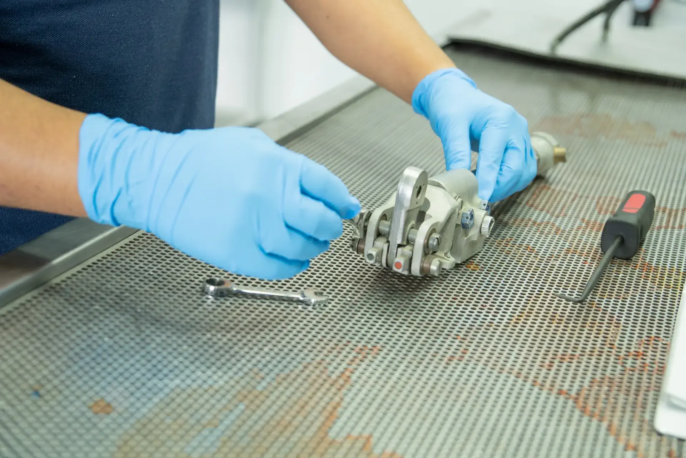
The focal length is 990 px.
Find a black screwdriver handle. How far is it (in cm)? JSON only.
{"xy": [629, 224], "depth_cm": 87.5}
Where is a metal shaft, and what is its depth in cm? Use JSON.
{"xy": [596, 272], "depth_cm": 84.5}
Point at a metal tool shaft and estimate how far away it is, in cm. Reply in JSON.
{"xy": [263, 292], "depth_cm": 80.5}
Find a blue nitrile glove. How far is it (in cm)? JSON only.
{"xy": [214, 195], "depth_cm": 74.7}
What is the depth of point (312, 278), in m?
0.838
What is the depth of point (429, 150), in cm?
110.0
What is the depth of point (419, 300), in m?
0.817
